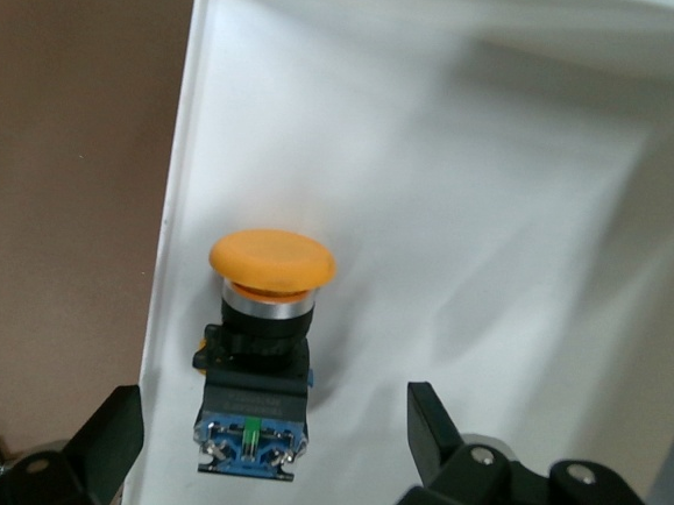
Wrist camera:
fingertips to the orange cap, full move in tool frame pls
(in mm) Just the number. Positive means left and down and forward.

[-3, -54, -27]

